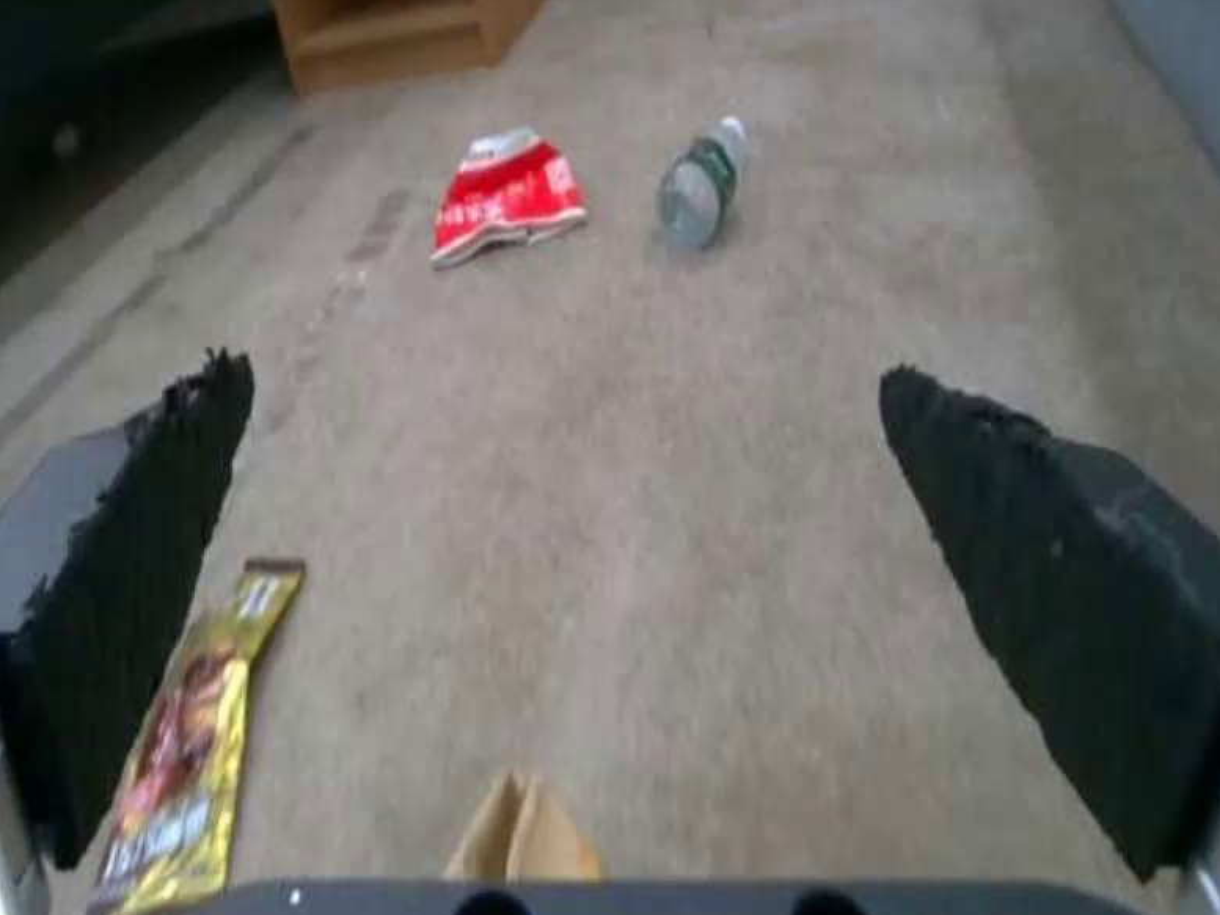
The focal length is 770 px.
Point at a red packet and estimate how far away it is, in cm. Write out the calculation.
Position in the image: (514, 193)
Opposite edges: (438, 210), (572, 171)
Span in pixels = sqrt((572 - 438)**2 + (210 - 171)**2) = 140 px
True span ~ 14.9 cm
Distance = focal length * true span / span in pixels = 770 * 14.9 / 140 = 82.0 cm
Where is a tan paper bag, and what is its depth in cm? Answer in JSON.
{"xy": [525, 834], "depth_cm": 30.3}
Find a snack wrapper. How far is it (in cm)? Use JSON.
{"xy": [168, 849], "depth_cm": 41.2}
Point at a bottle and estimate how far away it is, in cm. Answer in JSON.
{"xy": [697, 190], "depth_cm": 68.8}
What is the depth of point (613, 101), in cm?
101.8
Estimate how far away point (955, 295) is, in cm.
58.0
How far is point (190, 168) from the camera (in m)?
1.257
